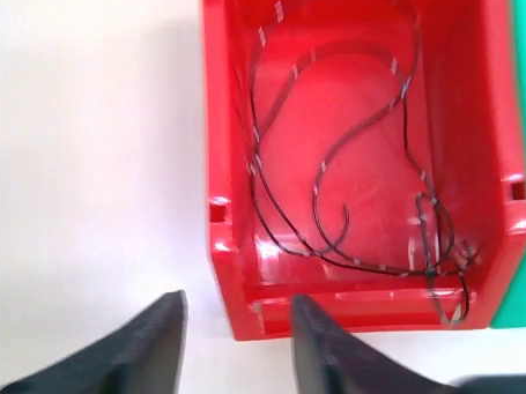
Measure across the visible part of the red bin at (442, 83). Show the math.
Actual span ≈ 11.9 cm
Opposite edges: (207, 154), (523, 146)
Span in the image = √((523 - 207)² + (154 - 146)²) = 316 px
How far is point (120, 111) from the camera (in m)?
0.265
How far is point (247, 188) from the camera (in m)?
0.229
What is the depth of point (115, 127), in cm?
26.4
